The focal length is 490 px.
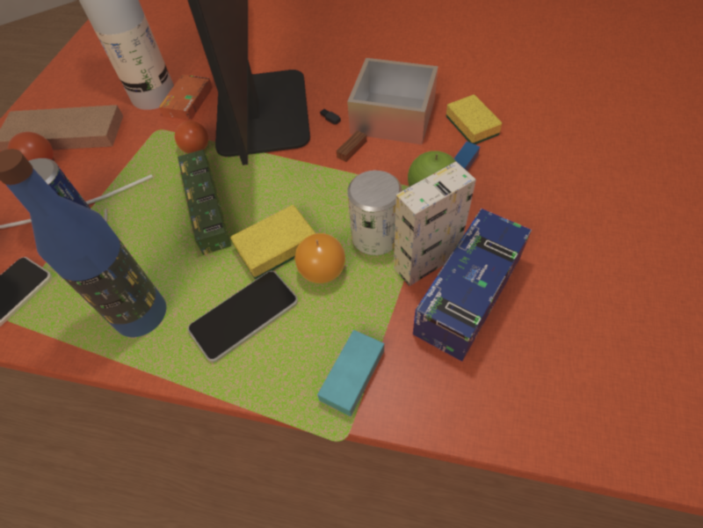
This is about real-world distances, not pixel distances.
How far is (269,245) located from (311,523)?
0.79m

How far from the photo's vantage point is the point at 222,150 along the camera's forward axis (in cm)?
86.8

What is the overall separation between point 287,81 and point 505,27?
477 millimetres

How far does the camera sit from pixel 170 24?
1.12 meters

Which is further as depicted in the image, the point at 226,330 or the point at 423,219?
the point at 226,330

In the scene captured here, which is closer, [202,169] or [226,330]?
[226,330]

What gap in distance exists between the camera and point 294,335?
673mm

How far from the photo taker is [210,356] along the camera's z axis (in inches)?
25.75

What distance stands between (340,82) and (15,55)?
2.16 metres

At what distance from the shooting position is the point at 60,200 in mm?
510

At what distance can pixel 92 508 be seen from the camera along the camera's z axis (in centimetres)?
121.8

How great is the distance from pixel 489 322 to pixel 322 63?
642 millimetres

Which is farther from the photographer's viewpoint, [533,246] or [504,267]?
[533,246]

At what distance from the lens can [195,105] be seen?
935 mm

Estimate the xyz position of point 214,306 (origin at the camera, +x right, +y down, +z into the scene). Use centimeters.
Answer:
(-19.5, 6.1, 70.5)

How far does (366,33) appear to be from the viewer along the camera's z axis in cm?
105.8

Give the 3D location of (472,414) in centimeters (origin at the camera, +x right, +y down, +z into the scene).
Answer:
(14.8, 18.3, 60.3)

